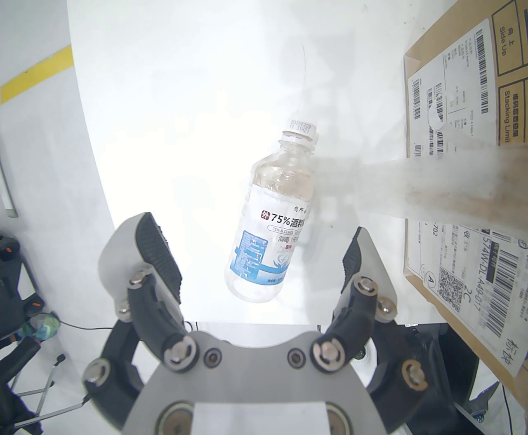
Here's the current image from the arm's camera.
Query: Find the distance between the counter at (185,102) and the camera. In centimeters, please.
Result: 21.8 cm.
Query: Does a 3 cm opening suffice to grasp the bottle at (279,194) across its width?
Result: No.
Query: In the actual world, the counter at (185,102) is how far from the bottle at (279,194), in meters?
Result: 0.158 m.
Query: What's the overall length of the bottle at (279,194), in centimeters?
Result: 17.4 cm.
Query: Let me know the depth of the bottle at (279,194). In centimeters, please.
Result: 16.6 cm.
